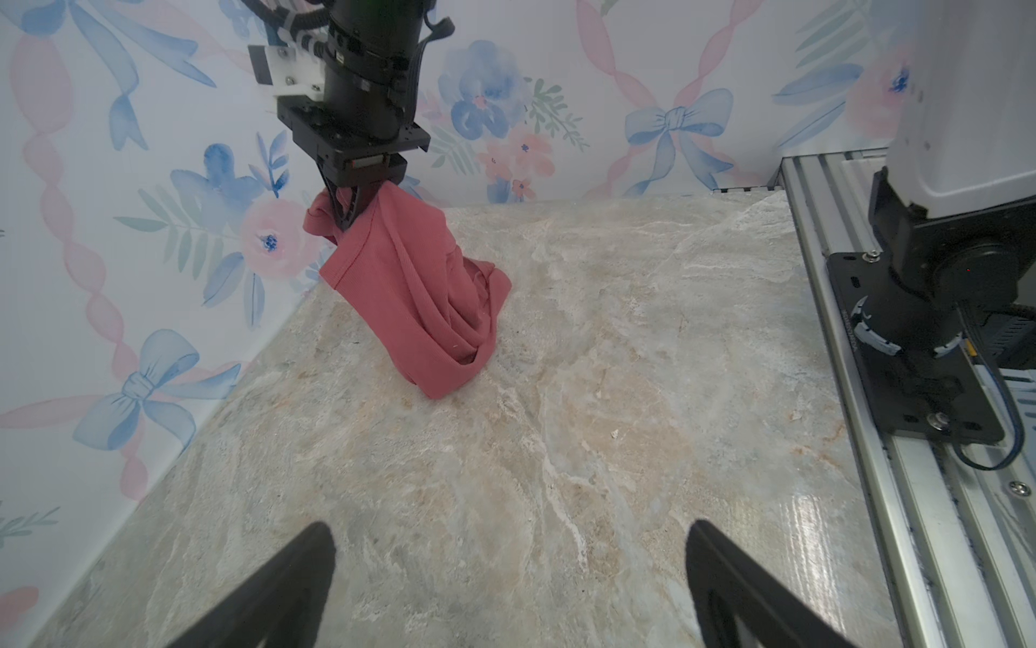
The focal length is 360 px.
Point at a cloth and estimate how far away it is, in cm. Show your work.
Pixel: (426, 295)
Edge pixels: (363, 318), (450, 232)
Span in the image = sqrt((450 - 363)^2 + (318 - 232)^2) = 122 px
Real span ≈ 11.3 cm
Distance from the camera = focal length * real span / span in the image = 360 * 11.3 / 122 = 33.3 cm
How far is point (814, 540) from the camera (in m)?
0.262
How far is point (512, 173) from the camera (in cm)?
67.8
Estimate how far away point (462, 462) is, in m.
0.364
